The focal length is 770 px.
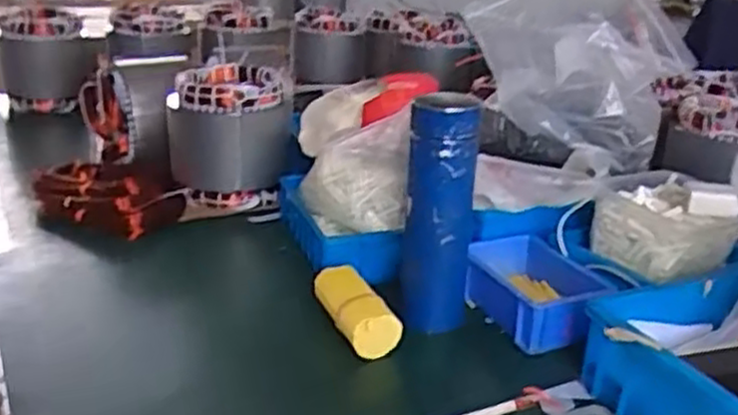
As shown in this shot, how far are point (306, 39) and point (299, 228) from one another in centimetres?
86.5

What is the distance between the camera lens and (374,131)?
881 mm

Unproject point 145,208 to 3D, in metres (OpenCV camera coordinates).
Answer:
(-0.268, 0.002, 0.920)

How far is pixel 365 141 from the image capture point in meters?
0.881

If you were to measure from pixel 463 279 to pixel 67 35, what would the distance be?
987mm

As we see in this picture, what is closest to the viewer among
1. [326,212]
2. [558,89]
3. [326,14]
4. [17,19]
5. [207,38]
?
[326,212]

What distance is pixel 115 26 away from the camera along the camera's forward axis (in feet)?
4.915

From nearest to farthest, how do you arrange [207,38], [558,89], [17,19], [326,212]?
1. [326,212]
2. [558,89]
3. [17,19]
4. [207,38]

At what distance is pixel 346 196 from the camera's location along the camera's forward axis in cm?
86.4

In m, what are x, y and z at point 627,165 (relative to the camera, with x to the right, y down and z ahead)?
(0.288, -0.047, 0.857)

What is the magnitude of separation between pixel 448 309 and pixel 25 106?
100.0 cm

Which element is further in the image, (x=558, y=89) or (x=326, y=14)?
(x=326, y=14)

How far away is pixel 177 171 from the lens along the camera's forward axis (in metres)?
1.033

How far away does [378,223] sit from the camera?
857 mm

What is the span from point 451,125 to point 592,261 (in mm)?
236

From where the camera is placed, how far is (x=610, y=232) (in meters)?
0.782

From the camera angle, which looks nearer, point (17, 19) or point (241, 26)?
point (17, 19)

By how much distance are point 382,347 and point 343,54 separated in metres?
1.121

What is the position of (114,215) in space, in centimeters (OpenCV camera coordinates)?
(-30.7, 1.0, 92.8)

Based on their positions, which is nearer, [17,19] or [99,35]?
[17,19]

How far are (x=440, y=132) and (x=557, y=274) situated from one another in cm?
22.5

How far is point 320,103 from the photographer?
1.000 metres

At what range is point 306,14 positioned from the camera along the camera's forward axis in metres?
1.666
